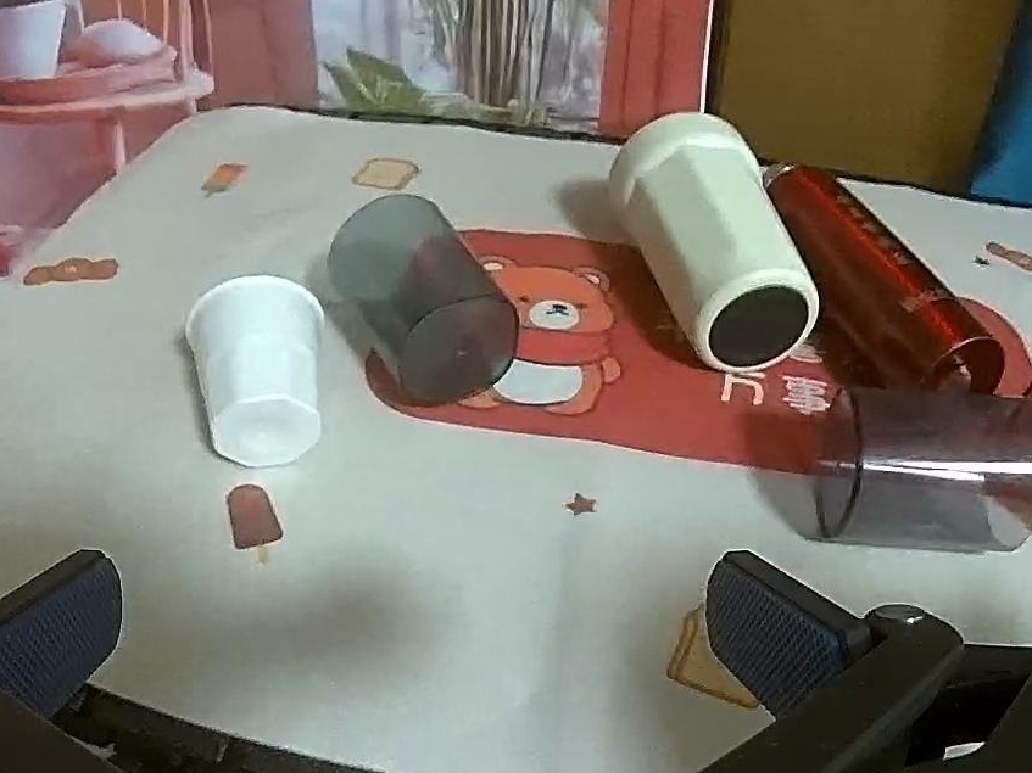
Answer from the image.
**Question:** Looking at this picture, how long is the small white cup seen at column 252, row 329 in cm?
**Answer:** 8.5 centimetres

